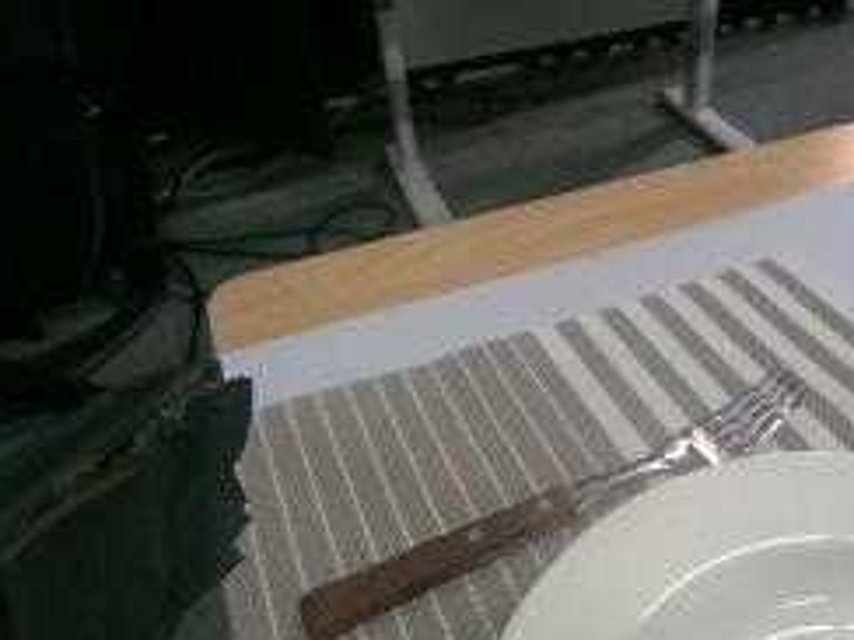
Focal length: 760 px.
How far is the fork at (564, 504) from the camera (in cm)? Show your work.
True size ≈ 21.6 cm
Opposite edges: (305, 630), (803, 389)
Size in pixels = √((803 − 305)² + (630 − 389)²) = 553 px
Depth = focal length × true size ÷ size in pixels = 760 × 21.6 ÷ 553 = 29.7 cm
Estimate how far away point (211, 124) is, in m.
1.64
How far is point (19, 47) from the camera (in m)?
1.04
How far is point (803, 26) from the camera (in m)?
2.30
